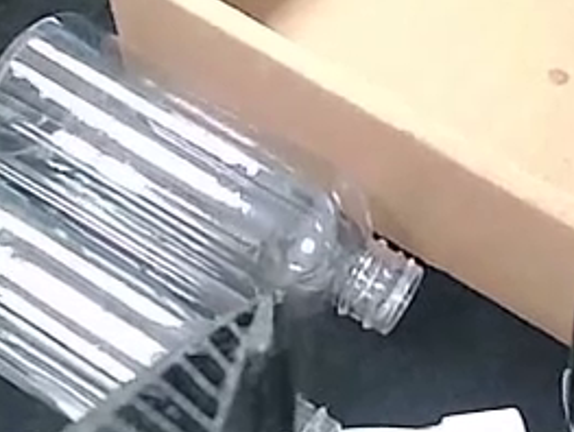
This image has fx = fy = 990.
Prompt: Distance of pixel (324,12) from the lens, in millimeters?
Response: I'd estimate 287mm.

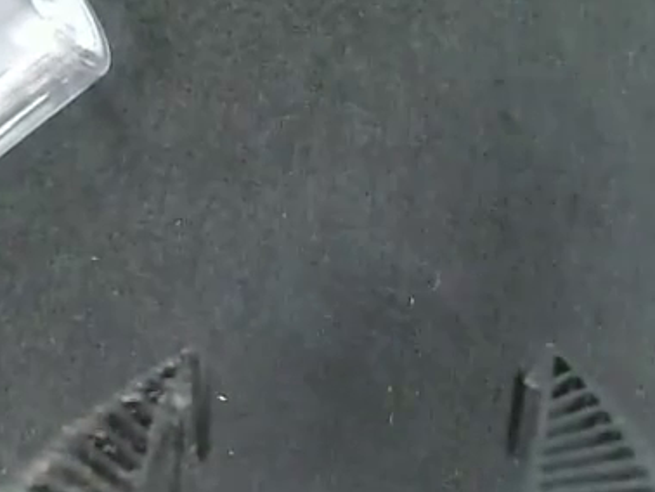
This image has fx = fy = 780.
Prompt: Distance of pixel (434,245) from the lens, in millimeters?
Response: I'd estimate 222mm.

